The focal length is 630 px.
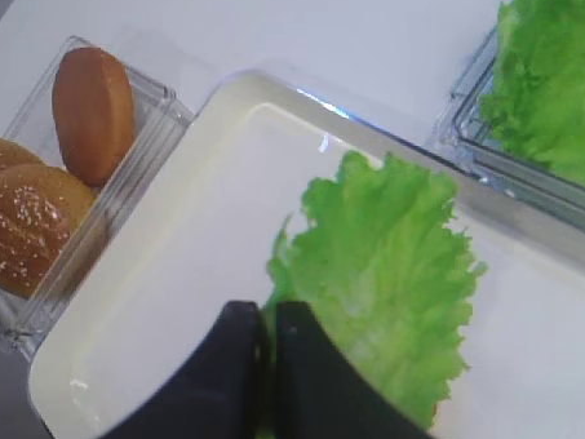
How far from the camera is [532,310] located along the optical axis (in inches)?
11.35

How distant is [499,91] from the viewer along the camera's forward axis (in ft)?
0.822

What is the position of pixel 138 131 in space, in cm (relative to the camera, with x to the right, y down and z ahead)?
(-10.1, -5.8, 41.1)

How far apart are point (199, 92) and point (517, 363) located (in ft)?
0.919

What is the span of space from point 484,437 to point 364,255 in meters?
0.165

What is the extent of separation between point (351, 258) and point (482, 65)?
0.144 m

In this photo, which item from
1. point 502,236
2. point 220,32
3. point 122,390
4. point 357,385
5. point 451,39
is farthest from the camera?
point 220,32

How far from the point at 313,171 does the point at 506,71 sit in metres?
0.148

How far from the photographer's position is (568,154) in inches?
10.06

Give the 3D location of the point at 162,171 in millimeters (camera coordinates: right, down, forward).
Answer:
(-83, -31, 399)

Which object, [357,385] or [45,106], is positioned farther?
[45,106]

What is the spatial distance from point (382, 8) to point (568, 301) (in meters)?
0.209

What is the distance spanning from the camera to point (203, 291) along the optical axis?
38.6 cm

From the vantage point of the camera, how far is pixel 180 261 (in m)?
0.403

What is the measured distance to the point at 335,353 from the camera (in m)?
0.095

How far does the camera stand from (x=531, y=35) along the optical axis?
0.801 feet

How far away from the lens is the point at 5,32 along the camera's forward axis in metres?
0.620

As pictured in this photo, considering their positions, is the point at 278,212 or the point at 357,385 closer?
the point at 357,385

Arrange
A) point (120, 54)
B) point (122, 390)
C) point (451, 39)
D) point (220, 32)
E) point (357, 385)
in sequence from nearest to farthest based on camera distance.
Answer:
point (357, 385) < point (451, 39) < point (122, 390) < point (220, 32) < point (120, 54)

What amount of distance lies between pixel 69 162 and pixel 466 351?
1.004ft

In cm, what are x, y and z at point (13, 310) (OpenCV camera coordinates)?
(-18.4, 6.0, 41.1)

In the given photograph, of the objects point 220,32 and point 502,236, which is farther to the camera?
point 220,32

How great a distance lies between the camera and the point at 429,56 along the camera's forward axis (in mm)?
362
